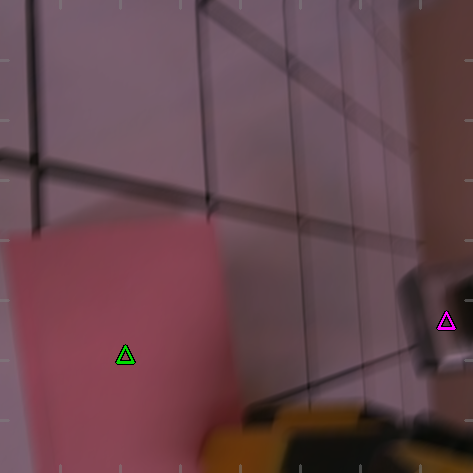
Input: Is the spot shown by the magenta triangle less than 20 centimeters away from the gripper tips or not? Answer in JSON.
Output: {"value": true}
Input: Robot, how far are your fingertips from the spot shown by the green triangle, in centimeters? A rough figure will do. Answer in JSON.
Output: {"value_cm": 9}
